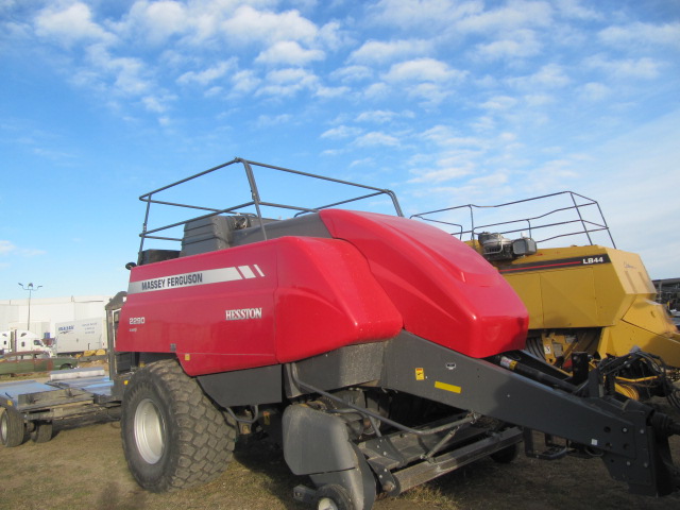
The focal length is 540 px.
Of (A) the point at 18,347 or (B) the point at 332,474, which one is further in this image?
(A) the point at 18,347

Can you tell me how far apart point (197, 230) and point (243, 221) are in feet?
1.62

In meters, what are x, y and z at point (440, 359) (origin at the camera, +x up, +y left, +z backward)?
(-0.68, -0.65, -3.47)

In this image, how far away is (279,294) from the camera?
372 centimetres

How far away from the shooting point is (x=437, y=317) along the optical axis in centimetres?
348

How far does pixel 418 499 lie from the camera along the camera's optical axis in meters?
4.20

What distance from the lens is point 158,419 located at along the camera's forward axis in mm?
4730

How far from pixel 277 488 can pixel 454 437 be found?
1645mm

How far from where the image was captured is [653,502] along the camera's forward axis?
3.97 m

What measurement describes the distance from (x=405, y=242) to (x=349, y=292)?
21.4 inches

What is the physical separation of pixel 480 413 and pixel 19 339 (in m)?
37.9

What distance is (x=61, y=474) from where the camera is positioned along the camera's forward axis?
18.5ft

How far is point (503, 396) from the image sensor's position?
3303mm

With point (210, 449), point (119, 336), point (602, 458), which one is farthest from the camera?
point (119, 336)

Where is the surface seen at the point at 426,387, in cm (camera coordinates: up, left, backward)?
(-87, -57, -352)

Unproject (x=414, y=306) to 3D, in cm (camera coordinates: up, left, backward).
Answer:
(-34, -50, -357)

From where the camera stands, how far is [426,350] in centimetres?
352

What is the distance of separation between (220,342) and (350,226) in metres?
1.34

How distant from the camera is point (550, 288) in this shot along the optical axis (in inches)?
320

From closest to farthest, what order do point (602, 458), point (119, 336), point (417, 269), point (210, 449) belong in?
point (602, 458) < point (417, 269) < point (210, 449) < point (119, 336)

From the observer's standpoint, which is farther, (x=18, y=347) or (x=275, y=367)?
(x=18, y=347)

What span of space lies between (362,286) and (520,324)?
1.21m

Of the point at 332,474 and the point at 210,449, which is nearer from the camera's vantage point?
the point at 332,474
